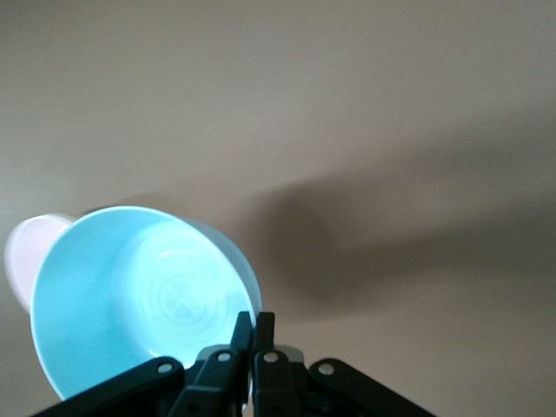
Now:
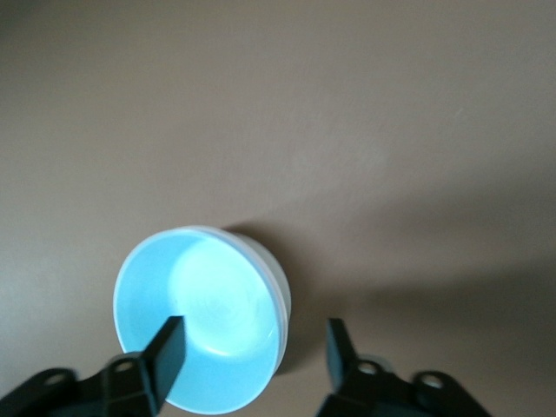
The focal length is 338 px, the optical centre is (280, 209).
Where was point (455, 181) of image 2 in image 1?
[243, 196]
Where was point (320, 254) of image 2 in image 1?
hidden
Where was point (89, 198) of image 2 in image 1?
out of view
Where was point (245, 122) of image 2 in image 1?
[100, 130]
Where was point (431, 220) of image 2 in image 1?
[227, 222]
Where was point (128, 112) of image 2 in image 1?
[6, 106]
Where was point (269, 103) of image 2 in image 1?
[117, 118]
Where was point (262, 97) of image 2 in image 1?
[112, 112]
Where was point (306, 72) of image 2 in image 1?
[143, 97]
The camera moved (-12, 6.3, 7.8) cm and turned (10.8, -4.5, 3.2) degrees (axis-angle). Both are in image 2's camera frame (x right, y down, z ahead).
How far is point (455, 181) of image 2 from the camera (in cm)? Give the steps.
Match in image 1: (243, 196)
Lens distortion: small
With the camera's turn undone = (243, 196) rotated by (-10.8, 4.5, -3.2) degrees = (271, 261)
Parallax in x = 271 - 455 = -184 px
Pixels from centre = 271 - 280 = -9 px
Depth = (focal length * move right - pixels from centre * move ahead) / parallax = (338 * (-12) - (-9) * 7.8) / (-184) = (-4056 - (-70.2)) / (-184) = -3985.8 / (-184) = 21.7 cm
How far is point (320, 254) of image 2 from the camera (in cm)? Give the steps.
Match in image 1: hidden, so can't triangulate
Estimated depth: about 24.5 cm
